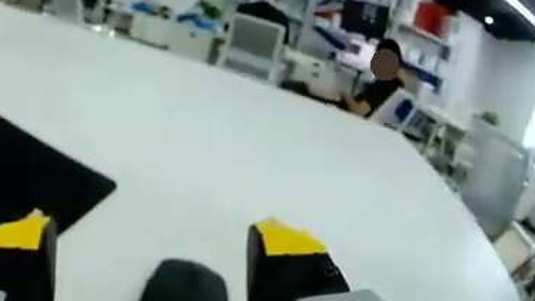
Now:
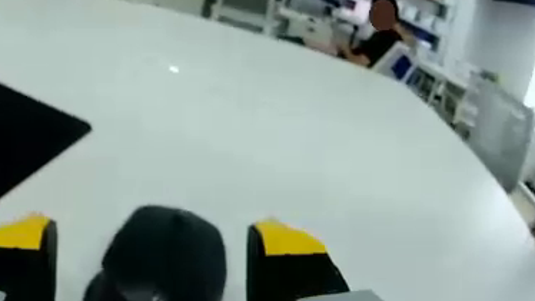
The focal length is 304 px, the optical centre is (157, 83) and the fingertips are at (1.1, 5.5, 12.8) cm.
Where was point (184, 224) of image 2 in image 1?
[198, 273]
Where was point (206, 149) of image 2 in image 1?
[216, 208]
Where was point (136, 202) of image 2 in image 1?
[160, 257]
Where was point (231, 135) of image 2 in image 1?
[237, 195]
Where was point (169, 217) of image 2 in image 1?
[186, 267]
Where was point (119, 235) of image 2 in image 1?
[149, 281]
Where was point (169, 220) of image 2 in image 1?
[186, 269]
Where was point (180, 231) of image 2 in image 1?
[196, 279]
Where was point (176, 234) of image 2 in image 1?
[192, 281]
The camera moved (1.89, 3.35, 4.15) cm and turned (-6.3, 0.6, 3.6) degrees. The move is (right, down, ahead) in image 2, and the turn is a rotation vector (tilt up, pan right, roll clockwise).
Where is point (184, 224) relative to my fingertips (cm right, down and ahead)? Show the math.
Same point in image 1: (198, 273)
Lens distortion: too large to triangulate
Depth by eye ≈ 14.9 cm
Right of the camera ≈ 1.5 cm
Down from the camera ≈ 7.5 cm
From the fingertips = (right, down, depth) - fingertips = (1.5, 7.5, 14.9) - (1.1, 5.5, 12.8) = (0.4, 2.0, 2.1) cm
Between the fingers? no
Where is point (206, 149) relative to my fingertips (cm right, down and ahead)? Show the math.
Same point in image 1: (216, 208)
Lens distortion: too large to triangulate
Depth by eye ≈ 27.2 cm
Right of the camera = (x - centre x) × depth / focal length = (206 - 157) × 27.2 / 304 = 4.4 cm
Down from the camera = (y - centre y) × depth / focal length = (149 - 83) × 27.2 / 304 = 5.9 cm
From the fingertips = (right, down, depth) - fingertips = (4.4, 5.9, 27.2) - (1.1, 5.5, 12.8) = (3.3, 0.4, 14.4) cm
Between the fingers? no
